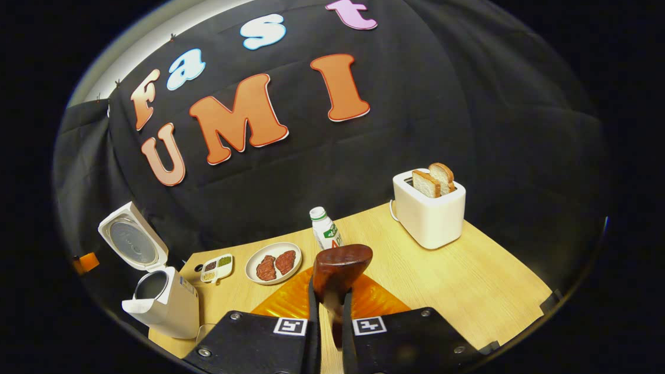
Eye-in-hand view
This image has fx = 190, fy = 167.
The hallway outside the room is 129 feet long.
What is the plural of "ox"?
Oxen

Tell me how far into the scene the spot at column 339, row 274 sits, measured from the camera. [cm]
Looks like 8.7 cm.

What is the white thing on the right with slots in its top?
It is a toaster with slices of bread in it.

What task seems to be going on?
The gripper seems to be handling a brown utensil to prepare food at a table.

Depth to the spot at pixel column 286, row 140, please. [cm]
Approximately 63.8 cm.

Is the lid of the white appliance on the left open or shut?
Its lid is open.

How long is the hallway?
129 feet

